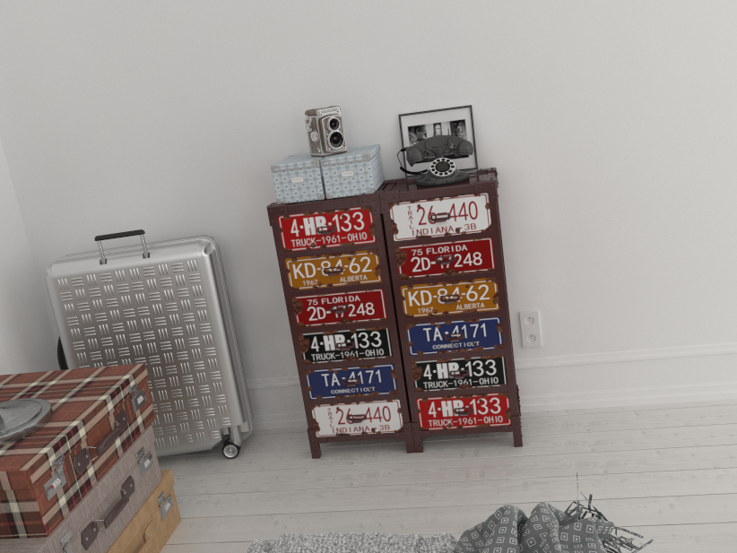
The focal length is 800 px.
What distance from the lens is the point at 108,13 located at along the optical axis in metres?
2.83

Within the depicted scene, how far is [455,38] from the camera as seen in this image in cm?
267

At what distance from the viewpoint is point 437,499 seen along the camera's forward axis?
8.17ft

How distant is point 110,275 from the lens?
2773 mm

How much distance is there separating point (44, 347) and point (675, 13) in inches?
102

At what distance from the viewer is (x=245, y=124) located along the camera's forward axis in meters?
2.86

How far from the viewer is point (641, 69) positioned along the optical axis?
2.61 m

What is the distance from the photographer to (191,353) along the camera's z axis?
9.36 ft

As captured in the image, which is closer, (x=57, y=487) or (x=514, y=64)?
(x=57, y=487)

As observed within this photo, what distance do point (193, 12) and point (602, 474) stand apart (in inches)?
81.5

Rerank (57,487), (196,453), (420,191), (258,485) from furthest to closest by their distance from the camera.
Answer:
(196,453) > (258,485) > (420,191) > (57,487)

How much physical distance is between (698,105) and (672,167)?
0.70 feet

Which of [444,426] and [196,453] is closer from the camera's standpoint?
[444,426]

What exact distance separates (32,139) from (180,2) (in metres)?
0.78

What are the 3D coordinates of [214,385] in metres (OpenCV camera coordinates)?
(-0.56, 0.40, 2.89)

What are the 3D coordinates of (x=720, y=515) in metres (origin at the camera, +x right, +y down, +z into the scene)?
(0.98, 0.67, 2.20)

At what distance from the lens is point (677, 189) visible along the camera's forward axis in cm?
269

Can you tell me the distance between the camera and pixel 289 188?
103 inches

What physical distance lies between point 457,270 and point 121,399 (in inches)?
43.8

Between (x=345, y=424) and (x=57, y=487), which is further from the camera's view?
(x=345, y=424)

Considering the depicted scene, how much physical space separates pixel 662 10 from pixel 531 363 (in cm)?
129

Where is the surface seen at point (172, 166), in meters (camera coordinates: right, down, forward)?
(-0.72, -0.41, 2.95)

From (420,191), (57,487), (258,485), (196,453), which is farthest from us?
(196,453)
